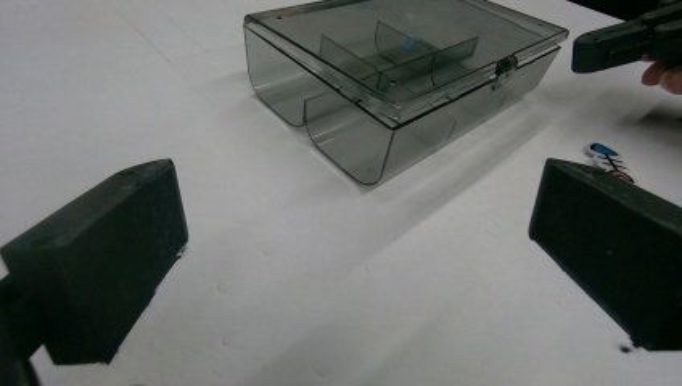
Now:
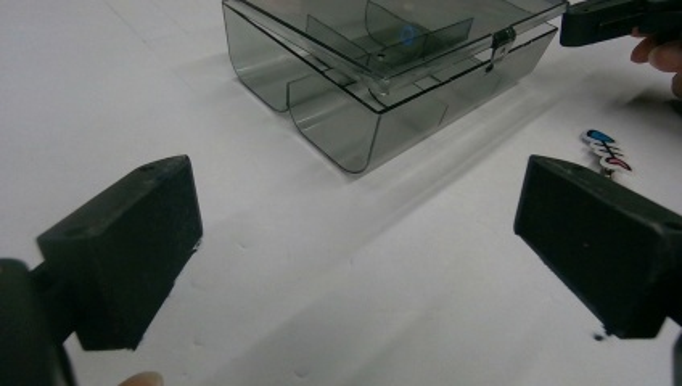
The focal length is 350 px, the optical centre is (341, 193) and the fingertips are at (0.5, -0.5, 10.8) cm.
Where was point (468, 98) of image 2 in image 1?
[476, 114]
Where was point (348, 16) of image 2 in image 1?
[359, 35]
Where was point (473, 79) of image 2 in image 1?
[480, 96]
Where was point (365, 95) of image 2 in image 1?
[378, 111]
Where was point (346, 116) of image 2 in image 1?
[361, 131]
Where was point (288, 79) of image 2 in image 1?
[305, 96]
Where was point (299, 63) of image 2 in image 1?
[315, 80]
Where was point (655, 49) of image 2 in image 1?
[666, 72]
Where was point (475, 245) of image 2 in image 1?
[484, 253]
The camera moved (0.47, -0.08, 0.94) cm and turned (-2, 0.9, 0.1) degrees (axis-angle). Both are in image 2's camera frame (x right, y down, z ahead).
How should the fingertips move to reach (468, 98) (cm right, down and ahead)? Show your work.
In image 1: (476, 114)
Lens distortion: small
With the camera's turn undone = (476, 114) rotated by (2, -0.9, -0.1) degrees = (471, 101)
Disparity in x = 471 - 468 = 3 px, too small to triangulate
Estimated depth ≈ 20.6 cm
Right of the camera = (x - centre x) × depth / focal length = (468 - 341) × 20.6 / 350 = 7.5 cm
Down from the camera = (y - centre y) × depth / focal length = (98 - 193) × 20.6 / 350 = -5.6 cm
From the fingertips = (right, down, depth) - fingertips = (7.5, -5.6, 20.6) - (0.5, -0.5, 10.8) = (7.0, -5.1, 9.8) cm
If I closed now, would that point be between the fingertips? no
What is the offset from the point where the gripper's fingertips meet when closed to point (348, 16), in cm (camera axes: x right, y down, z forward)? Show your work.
In image 1: (359, 35)
Lens distortion: small
With the camera's turn undone = (359, 35) rotated by (2, -0.9, -0.1) degrees = (353, 20)
Disparity in x = 353 - 348 = 5 px, too small to triangulate
Estimated depth ≈ 26.3 cm
Right of the camera = (x - centre x) × depth / focal length = (348 - 341) × 26.3 / 350 = 0.5 cm
Down from the camera = (y - centre y) × depth / focal length = (16 - 193) × 26.3 / 350 = -13.3 cm
From the fingertips = (right, down, depth) - fingertips = (0.5, -13.3, 26.3) - (0.5, -0.5, 10.8) = (0.0, -12.8, 15.5) cm
If I closed now, would that point be between the fingertips? no
